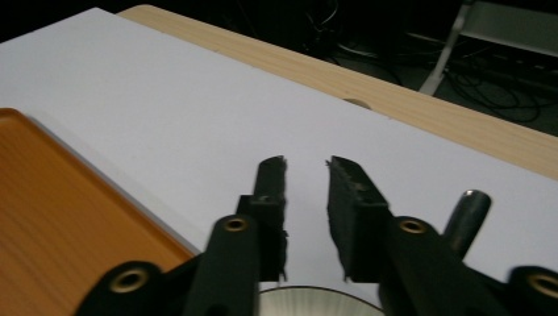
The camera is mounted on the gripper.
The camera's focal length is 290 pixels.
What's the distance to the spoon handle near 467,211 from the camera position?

9.6 cm

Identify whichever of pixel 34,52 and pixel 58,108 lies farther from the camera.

Pixel 34,52

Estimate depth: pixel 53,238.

23.7 cm

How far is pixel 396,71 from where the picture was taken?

158.9 cm

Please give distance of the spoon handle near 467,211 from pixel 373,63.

170.2 cm

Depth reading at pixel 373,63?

163.2 cm

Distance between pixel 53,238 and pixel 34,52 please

39.0 cm

